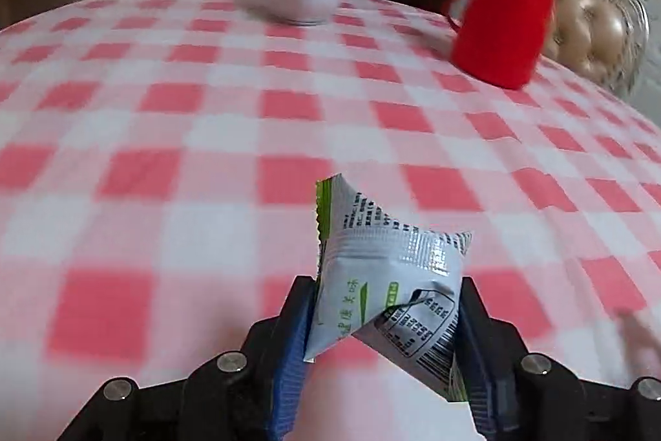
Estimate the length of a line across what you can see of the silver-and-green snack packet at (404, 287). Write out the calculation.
Real size ~ 3.7 cm
Endpoints: (318, 282), (459, 291)
Size in pixels = sqrt((459 - 318)**2 + (291 - 282)**2) = 141 px
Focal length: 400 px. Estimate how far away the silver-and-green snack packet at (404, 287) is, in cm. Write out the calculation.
Distance = focal length * real size / size in pixels = 400 * 3.7 / 141 = 10.5 cm
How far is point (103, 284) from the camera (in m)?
0.161
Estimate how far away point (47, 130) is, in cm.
23.4
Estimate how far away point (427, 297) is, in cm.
9.7
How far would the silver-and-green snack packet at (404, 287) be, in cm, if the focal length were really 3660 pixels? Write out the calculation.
Distance = focal length * real size / size in pixels = 3660 * 3.7 / 141 = 96.0 cm
